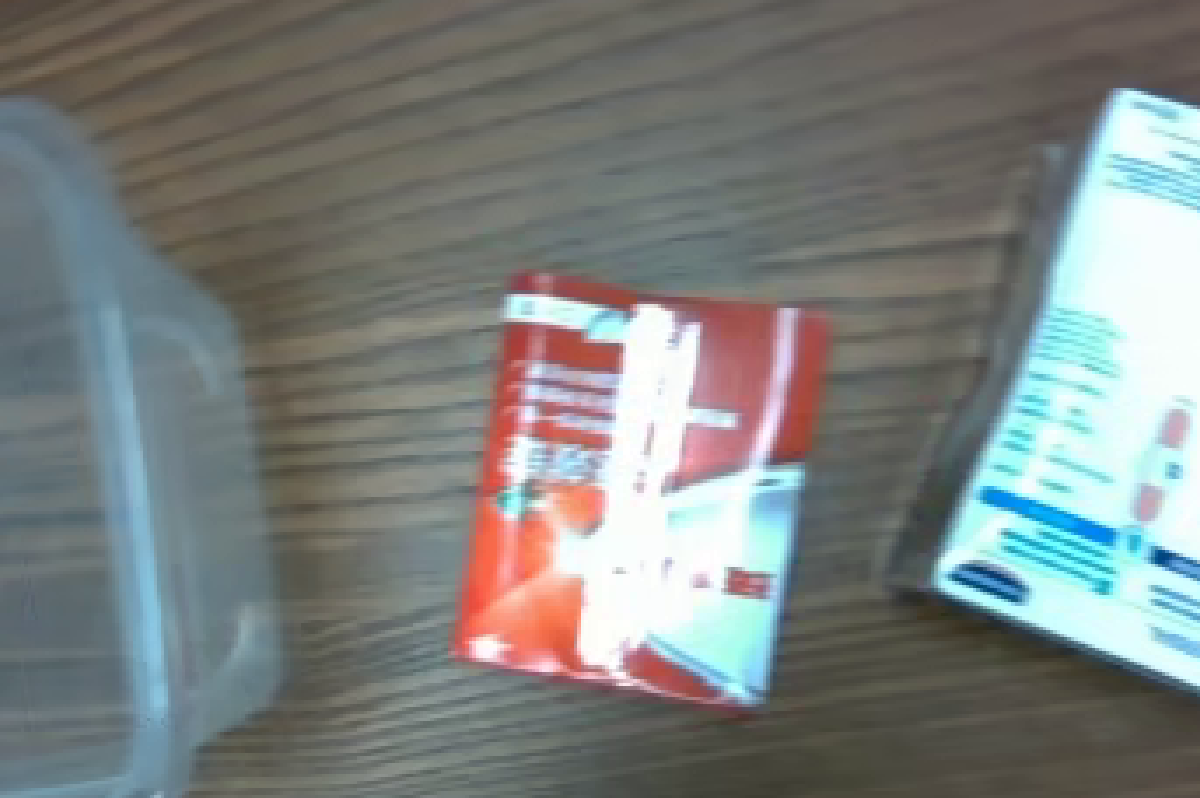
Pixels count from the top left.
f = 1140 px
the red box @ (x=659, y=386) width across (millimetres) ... 68
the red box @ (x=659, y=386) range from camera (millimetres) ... 246
